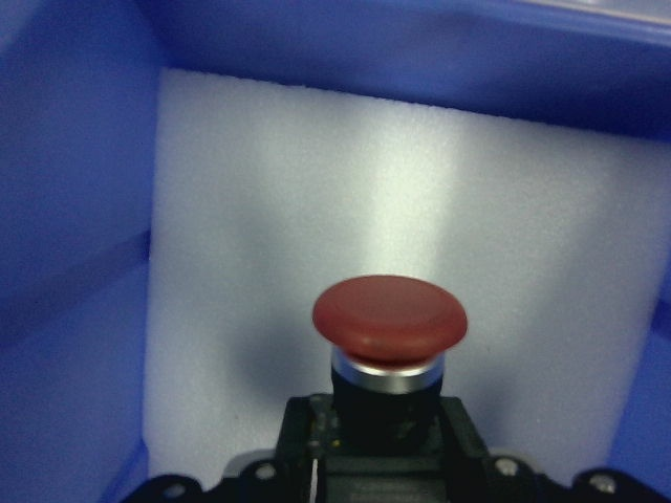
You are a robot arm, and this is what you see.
Comparing point (461, 193) with point (402, 345), the object at greater depth is point (461, 193).
Point (383, 199) lies at roughly 6.4 inches from the camera.
Checking point (546, 466) against point (379, 27), the farther from the camera turns out to be point (546, 466).
Between point (457, 57) and point (461, 193), the distance is 1.8 inches.
Taking depth into account, point (402, 345) and point (196, 28) are 4.0 inches apart.
distance from point (546, 466) to point (379, 27) is roughly 6.6 inches
Point (196, 28) appears at a camera distance of 5.3 inches.
